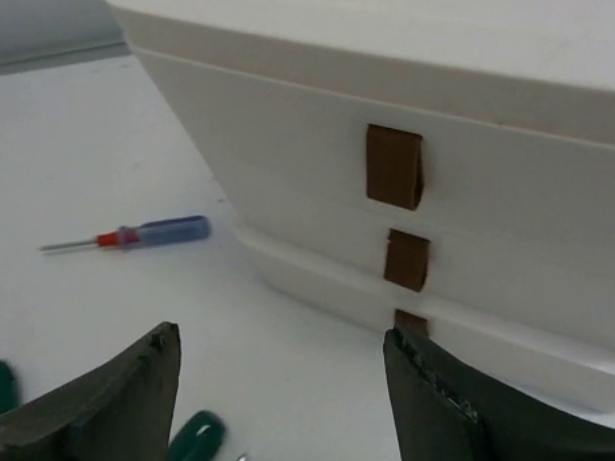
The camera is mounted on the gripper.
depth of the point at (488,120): 16 cm
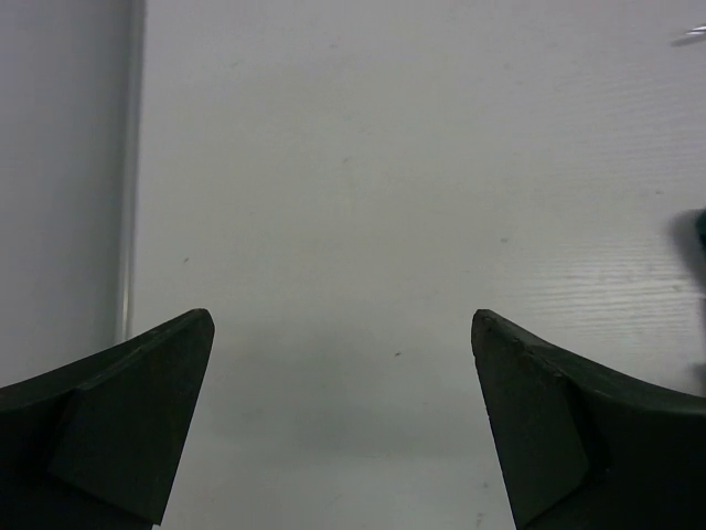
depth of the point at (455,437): 27 cm
